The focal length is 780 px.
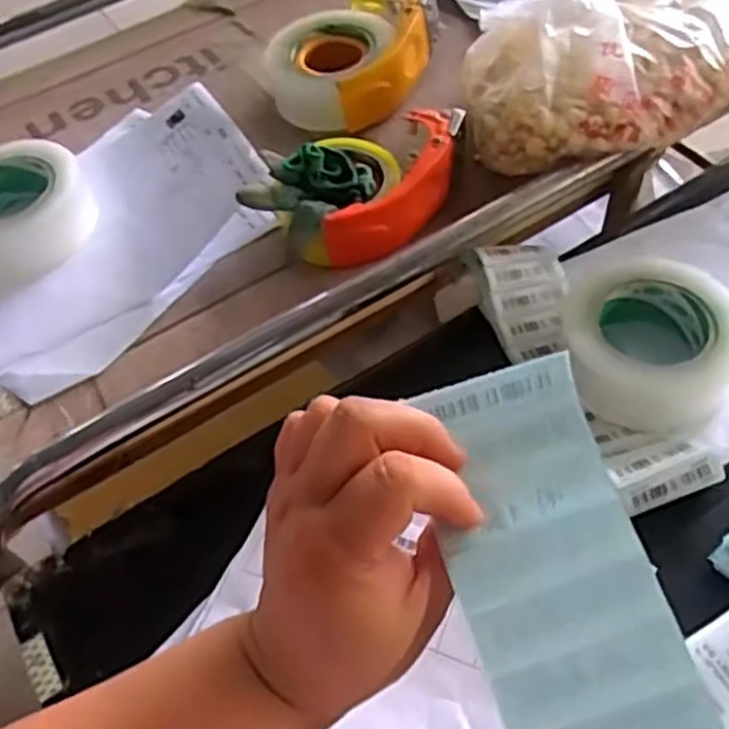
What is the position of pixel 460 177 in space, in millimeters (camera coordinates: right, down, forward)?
(83, -162, 669)

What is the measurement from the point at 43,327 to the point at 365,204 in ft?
0.925

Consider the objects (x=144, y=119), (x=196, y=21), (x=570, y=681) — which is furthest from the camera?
(x=196, y=21)

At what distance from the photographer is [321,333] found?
1.876 feet

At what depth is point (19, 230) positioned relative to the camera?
650 mm

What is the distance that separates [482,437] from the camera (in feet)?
1.032

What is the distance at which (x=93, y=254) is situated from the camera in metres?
0.658

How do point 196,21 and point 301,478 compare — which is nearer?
point 301,478

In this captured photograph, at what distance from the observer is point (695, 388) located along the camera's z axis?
0.547m

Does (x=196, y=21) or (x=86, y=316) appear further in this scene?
(x=196, y=21)

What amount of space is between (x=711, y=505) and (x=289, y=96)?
1.650 feet

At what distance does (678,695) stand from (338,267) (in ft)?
1.404

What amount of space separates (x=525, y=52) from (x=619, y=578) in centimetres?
50.0

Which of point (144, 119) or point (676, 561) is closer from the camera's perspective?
point (676, 561)

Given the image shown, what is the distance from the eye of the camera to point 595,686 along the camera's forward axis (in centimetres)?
27.4

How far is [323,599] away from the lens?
10.77 inches

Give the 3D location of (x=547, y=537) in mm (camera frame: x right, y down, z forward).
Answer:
(70, 66, 296)

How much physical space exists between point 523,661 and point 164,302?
0.436 m

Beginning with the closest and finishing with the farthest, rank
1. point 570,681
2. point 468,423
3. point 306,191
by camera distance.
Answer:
1. point 570,681
2. point 468,423
3. point 306,191

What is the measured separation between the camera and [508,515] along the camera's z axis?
300mm

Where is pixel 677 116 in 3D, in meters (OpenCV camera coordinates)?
(0.245, -0.194, 0.603)

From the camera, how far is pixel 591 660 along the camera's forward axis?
0.277m

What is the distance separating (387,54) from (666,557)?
486mm
